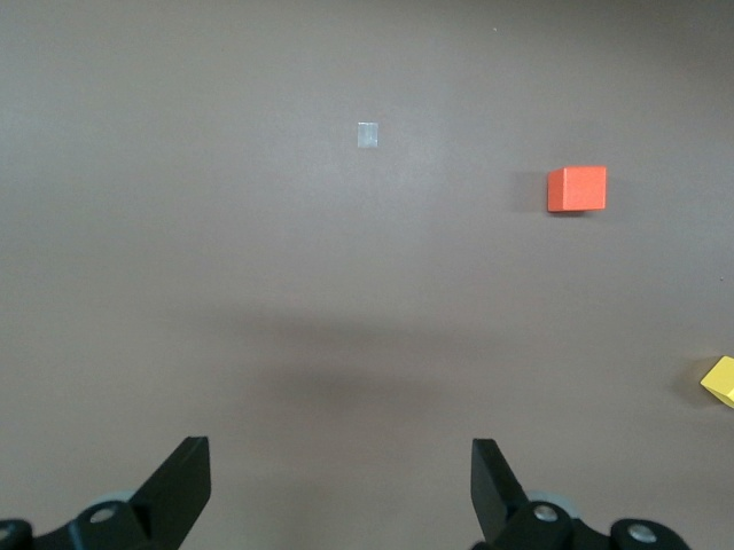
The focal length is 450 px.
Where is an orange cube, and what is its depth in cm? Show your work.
Location: (577, 188)
Opposite edges: (577, 166), (577, 210)
Span in pixels = 210 - 166 = 44 px
True span ≈ 5.0 cm
Distance from the camera = focal length × true span / span in pixels = 450 × 5.0 / 44 = 51.1 cm
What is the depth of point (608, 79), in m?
0.536
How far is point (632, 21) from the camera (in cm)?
52.8
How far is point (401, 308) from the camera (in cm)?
57.1
